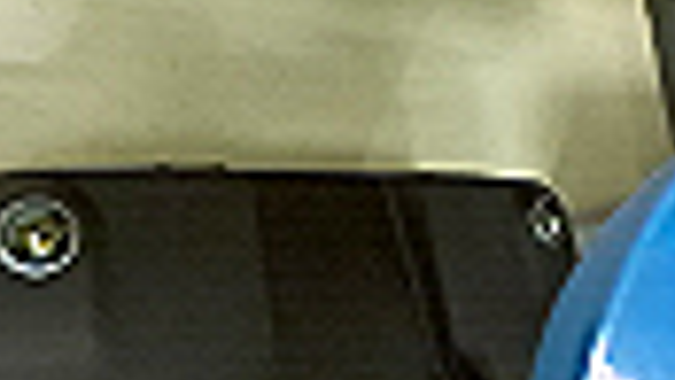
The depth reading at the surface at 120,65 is 0.896 metres.
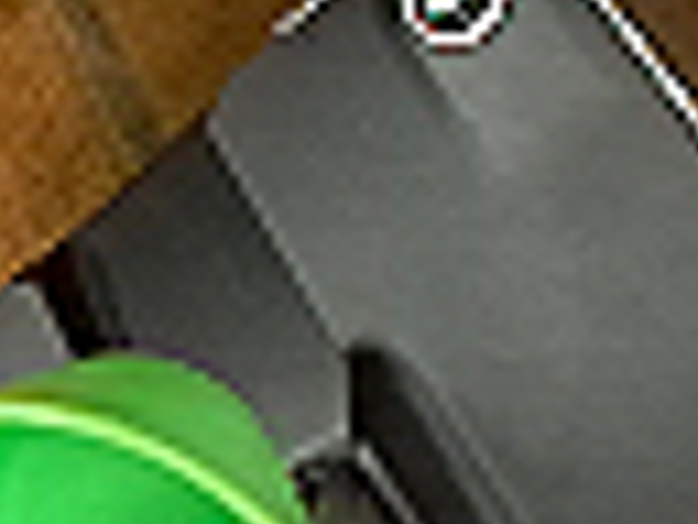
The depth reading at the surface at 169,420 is 0.151 metres.
